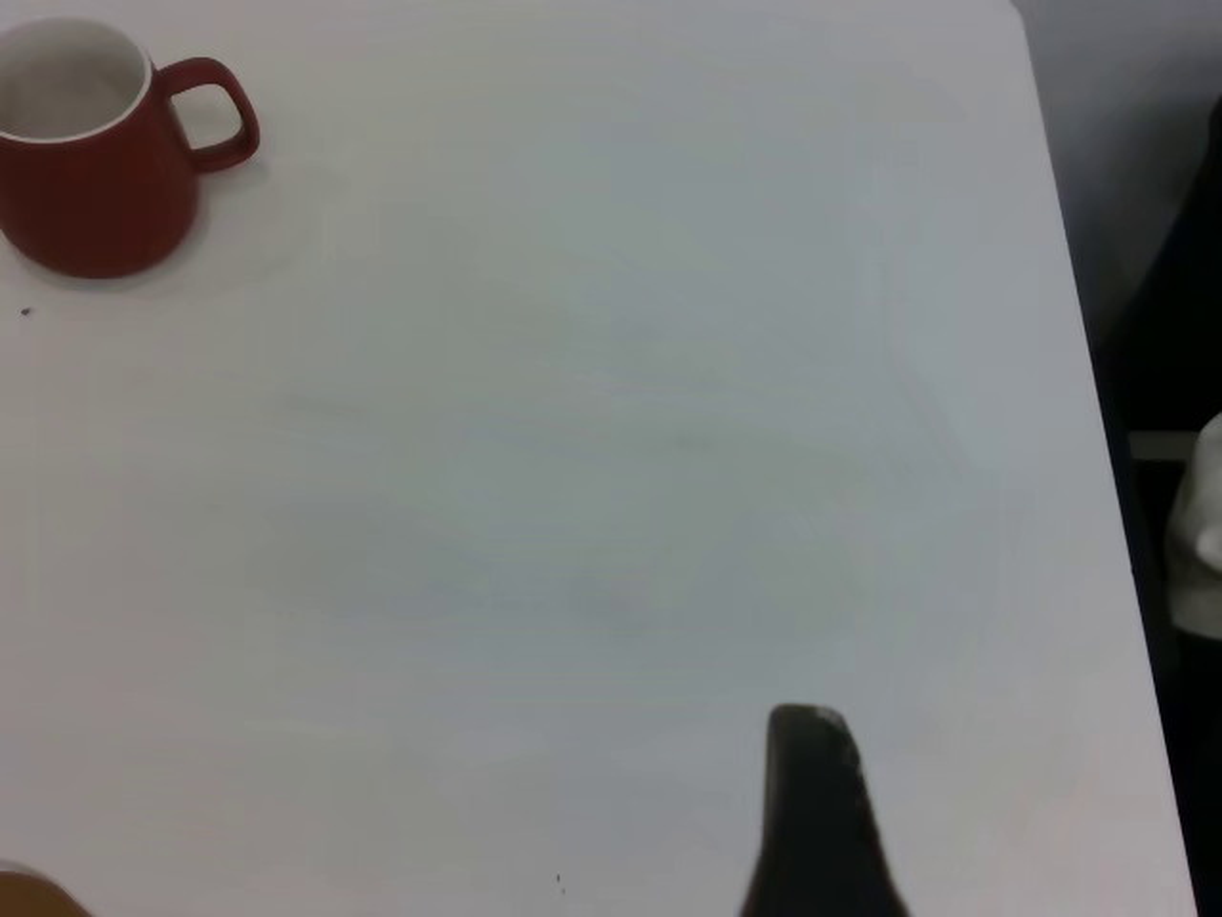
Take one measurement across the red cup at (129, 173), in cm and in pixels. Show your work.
True size ≈ 10.2 cm
Edges: (129, 39), (129, 272)
Size in the image = 272 - 39 = 233 px
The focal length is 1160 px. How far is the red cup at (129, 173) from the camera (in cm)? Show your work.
Depth = focal length · true size / size in the image = 1160 · 10.2 / 233 = 50.8 cm
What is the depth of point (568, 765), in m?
0.460
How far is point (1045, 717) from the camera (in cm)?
48.5
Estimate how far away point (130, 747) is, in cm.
45.1
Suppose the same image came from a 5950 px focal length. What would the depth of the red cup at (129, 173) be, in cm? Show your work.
Depth = focal length · true size / size in the image = 5950 · 10.2 / 233 = 260.5 cm
